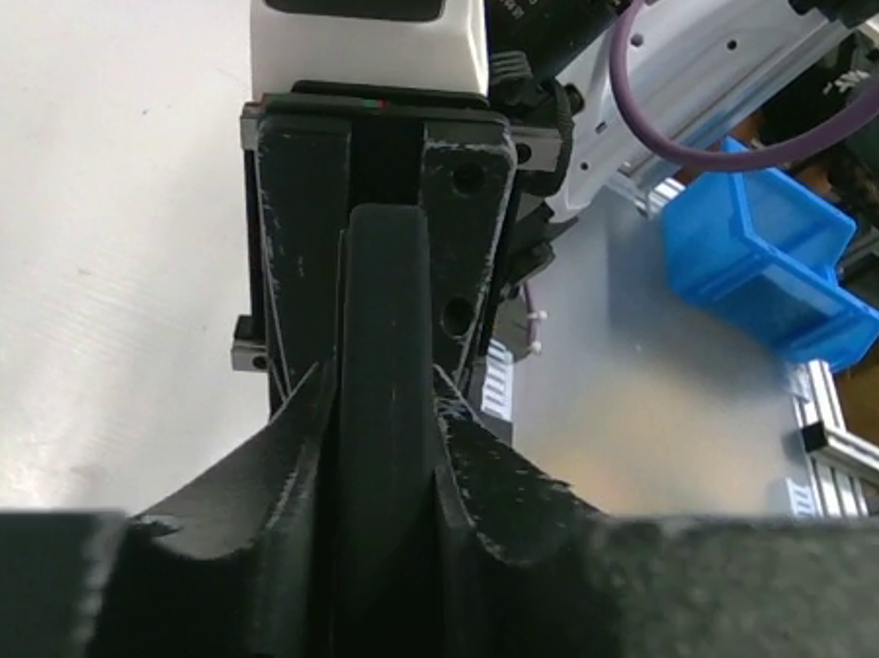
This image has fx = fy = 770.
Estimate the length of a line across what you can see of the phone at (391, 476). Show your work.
Actual size ≈ 1.2 cm
Edge pixels: (336, 476), (432, 476)
Apparent size = 432 - 336 = 96 px
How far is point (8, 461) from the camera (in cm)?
41.3
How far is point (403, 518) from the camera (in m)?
0.091
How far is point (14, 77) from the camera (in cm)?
54.0
